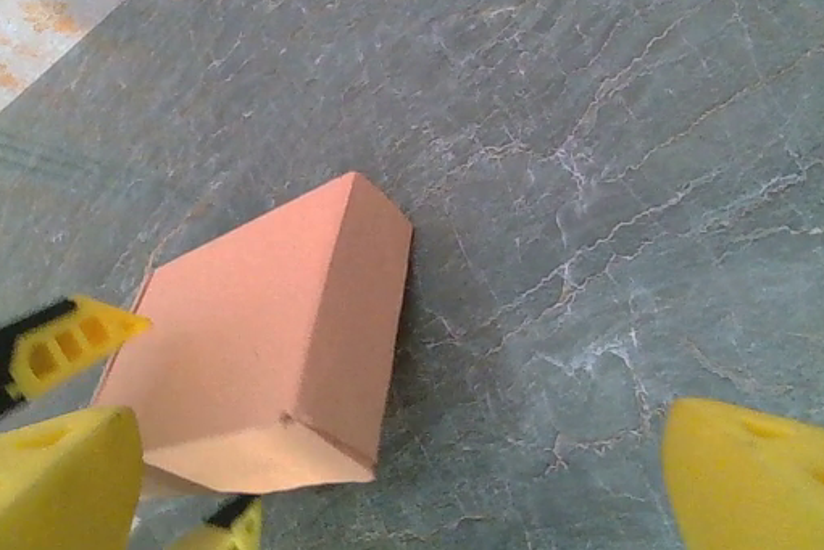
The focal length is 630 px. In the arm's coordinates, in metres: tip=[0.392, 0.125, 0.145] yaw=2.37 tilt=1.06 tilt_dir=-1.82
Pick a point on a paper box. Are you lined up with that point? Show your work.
Paper box: pixel (255, 384)
Going straight down, the gripper lands at: (688, 446)
Gap right in the image ≈ -0.117 m
Gap up in the image ≈ 0.020 m
Image right, in the arm's axes = (cos(yaw), sin(yaw)) = (cos(2.37), sin(2.37)) = (-0.717, 0.697)
Image up, in the arm's axes = (-sin(yaw), cos(yaw)) = (-0.697, -0.717)
Move = gap right * image right + gap up * image up = -0.117 * (-0.717, 0.697) + 0.020 * (-0.697, -0.717) = (0.070, -0.096) m
Target = tip + move = (0.392, 0.125) + (0.070, -0.096) = (0.462, 0.029) m
Length of the move = sqrt(0.070^2 + (-0.096)^2) = 0.119 m
Lined up (within 0.02 m)? 0.119 >= 0.02, so no
